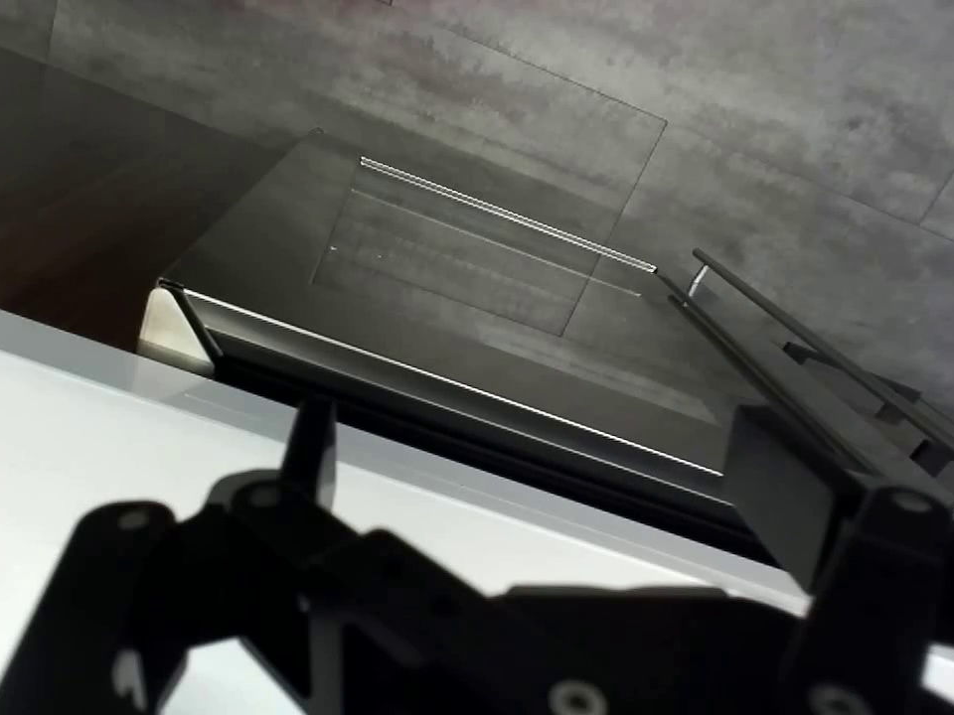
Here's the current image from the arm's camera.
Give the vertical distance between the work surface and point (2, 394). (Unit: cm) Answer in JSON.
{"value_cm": 0.0}
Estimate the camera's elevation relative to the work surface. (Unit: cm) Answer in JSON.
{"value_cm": 32.0}
